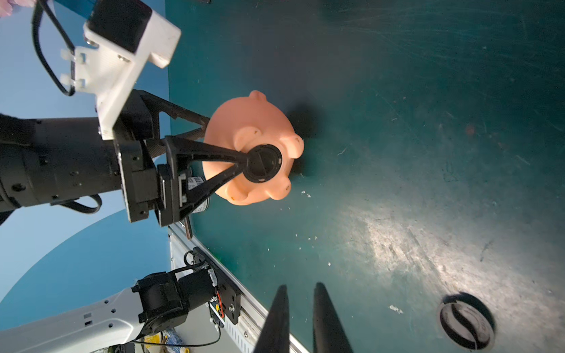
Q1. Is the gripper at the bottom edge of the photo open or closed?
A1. It's open, at least partly.

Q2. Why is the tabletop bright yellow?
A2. The tabletop isn't yellow; it's dark green.

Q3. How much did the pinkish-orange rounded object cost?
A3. Can't tell from the photo.

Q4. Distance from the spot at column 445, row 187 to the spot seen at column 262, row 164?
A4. Approximately 15.9cm.

